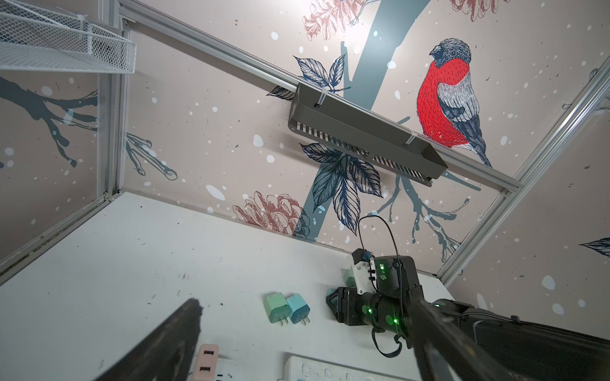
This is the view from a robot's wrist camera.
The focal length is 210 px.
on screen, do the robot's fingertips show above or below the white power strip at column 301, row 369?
above
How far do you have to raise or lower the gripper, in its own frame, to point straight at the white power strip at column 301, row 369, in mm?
336 millimetres down
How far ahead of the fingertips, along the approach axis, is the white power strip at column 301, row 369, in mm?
around 132 millimetres
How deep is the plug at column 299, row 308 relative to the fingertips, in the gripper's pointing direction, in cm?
around 24.0 centimetres
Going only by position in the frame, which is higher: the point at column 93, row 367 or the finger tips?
the finger tips
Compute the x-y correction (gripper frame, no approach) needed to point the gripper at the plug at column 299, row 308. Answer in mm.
4 millimetres left and 341 millimetres down
